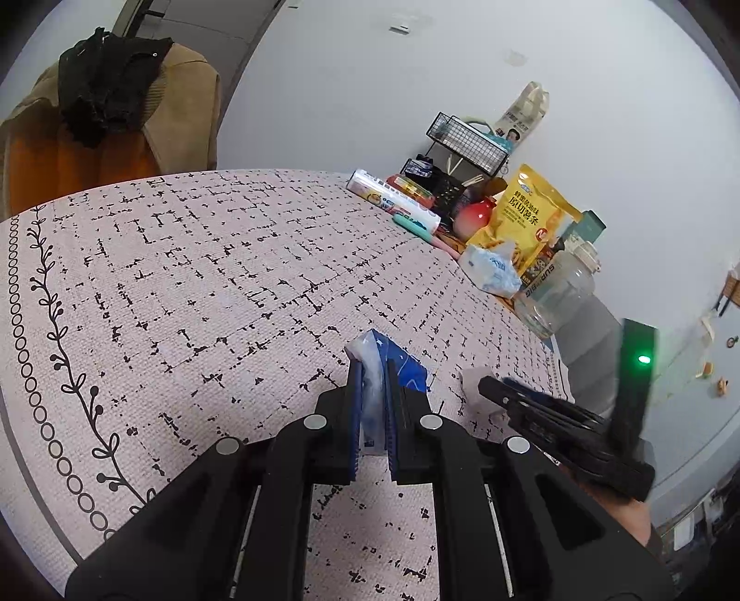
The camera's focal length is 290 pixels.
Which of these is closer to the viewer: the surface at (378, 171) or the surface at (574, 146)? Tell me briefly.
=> Going with the surface at (574, 146).
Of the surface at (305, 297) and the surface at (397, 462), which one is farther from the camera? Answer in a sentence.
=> It's the surface at (305, 297).
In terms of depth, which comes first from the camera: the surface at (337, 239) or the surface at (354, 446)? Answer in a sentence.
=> The surface at (354, 446) is nearer.
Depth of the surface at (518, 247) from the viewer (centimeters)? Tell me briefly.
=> Roughly 64.8 cm from the viewpoint.
